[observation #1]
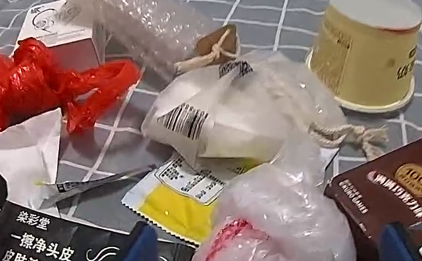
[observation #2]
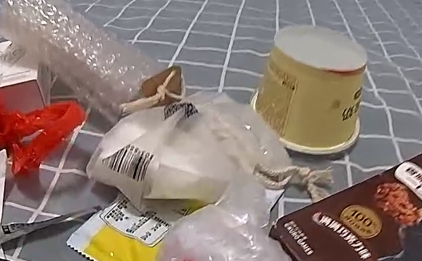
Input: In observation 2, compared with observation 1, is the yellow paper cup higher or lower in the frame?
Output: lower
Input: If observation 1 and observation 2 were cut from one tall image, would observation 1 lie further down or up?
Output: down
